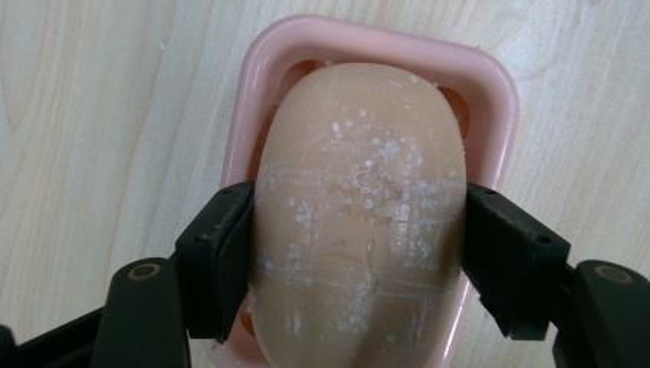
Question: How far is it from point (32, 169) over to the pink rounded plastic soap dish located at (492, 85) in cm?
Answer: 17.7 centimeters

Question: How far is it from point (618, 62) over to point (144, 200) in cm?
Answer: 19.2 centimeters

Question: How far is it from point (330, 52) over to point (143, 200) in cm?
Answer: 9.7 centimeters

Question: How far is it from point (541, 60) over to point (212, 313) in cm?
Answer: 14.0 centimeters

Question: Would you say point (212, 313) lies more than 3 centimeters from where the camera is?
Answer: yes

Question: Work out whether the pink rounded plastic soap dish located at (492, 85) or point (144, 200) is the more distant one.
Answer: point (144, 200)

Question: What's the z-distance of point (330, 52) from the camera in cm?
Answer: 10.1 centimeters

